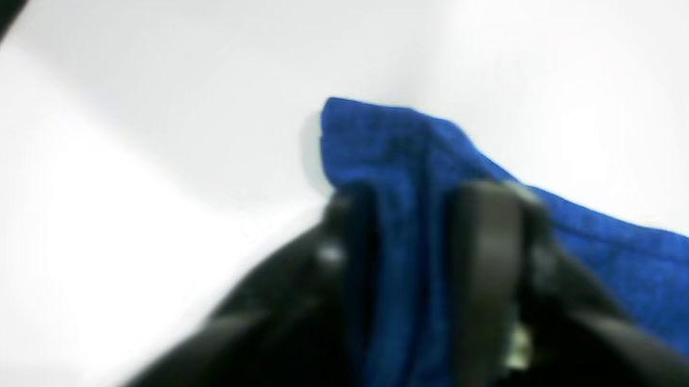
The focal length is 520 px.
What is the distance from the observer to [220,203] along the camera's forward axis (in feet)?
0.366

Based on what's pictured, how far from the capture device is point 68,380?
0.099m

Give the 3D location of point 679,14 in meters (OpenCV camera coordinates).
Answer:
(0.096, -0.052, 0.141)

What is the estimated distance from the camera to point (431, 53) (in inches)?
5.07

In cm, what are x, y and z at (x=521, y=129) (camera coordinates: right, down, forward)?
(4.3, -1.6, 12.4)

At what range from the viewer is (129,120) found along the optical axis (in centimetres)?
11.7

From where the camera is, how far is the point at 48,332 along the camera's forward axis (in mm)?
102

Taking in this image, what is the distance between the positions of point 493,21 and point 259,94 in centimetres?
6.2

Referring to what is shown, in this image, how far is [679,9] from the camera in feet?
0.466

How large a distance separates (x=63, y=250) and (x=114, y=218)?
1.1 cm

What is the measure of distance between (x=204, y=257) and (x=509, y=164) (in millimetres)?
71

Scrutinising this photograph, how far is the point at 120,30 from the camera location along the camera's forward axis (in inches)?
4.86

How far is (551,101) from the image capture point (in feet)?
0.418

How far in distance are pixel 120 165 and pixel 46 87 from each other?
0.022 metres

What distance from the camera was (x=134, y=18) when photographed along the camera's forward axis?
12.5 cm

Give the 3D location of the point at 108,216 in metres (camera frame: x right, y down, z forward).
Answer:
(-0.045, 0.005, 0.109)

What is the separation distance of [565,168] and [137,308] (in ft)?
0.323
